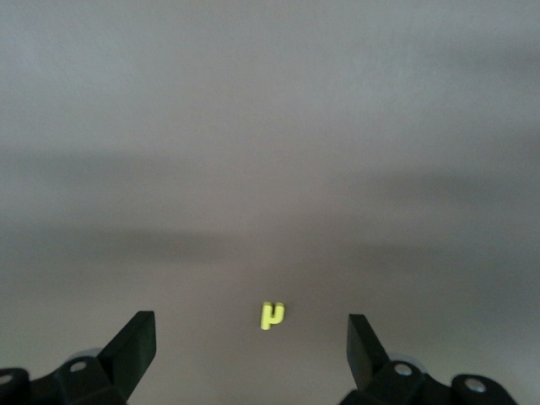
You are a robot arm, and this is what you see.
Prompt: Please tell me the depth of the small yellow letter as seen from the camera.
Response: The small yellow letter sits about 15.4 inches away.

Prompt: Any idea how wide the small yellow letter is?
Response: 1.1 inches or so.

